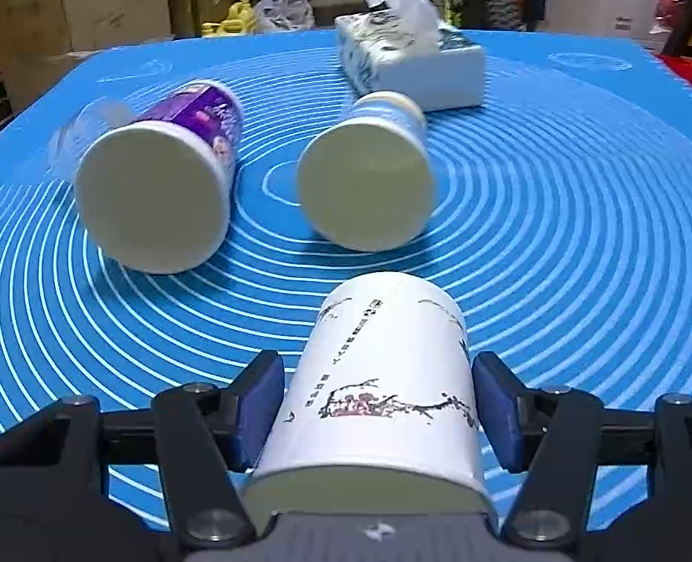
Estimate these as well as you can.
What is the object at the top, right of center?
It is a tissue box with a white tissue sticking out.
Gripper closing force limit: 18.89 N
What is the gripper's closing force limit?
18.89 N
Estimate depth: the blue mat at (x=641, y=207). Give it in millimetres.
298 millimeters.
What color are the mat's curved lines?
White or pale blue
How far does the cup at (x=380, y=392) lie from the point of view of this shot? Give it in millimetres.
115 millimeters.
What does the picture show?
A black gripper holds a white paper cup with a floral branch print over a blue patterned surface, with other cups lying on their sides and a tissue box behind.
